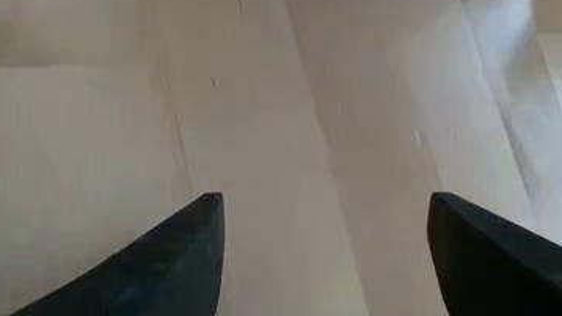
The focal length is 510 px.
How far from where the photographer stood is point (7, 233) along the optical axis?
116 mm

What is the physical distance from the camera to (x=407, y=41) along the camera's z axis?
0.667 ft

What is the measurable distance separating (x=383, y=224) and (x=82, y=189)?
9.5 cm

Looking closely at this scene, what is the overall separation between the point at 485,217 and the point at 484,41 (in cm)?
16.1

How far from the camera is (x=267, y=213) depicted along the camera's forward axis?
0.492ft

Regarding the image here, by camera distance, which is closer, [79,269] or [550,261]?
[550,261]

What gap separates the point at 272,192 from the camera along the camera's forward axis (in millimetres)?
153

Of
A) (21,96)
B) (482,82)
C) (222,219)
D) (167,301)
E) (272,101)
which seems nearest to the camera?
(167,301)

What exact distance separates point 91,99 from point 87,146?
0.013 meters

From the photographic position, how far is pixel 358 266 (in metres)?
0.160

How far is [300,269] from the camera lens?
150 mm

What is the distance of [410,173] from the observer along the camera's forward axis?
7.17 inches

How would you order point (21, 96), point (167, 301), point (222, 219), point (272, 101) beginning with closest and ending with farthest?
point (167, 301), point (222, 219), point (21, 96), point (272, 101)

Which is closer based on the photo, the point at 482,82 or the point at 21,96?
the point at 21,96

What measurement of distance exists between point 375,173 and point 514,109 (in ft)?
0.300

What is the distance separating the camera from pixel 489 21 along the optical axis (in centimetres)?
23.6

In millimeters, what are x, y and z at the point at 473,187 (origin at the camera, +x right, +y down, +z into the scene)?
(74, 11, 196)

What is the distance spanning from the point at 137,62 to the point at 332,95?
0.218ft

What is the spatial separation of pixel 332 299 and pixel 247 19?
93 millimetres

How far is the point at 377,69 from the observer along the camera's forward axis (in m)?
0.190

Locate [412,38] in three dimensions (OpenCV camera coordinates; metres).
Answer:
(0.054, -0.049, 0.205)

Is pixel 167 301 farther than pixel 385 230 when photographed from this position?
No

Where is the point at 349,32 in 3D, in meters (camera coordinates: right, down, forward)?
(0.026, -0.047, 0.189)
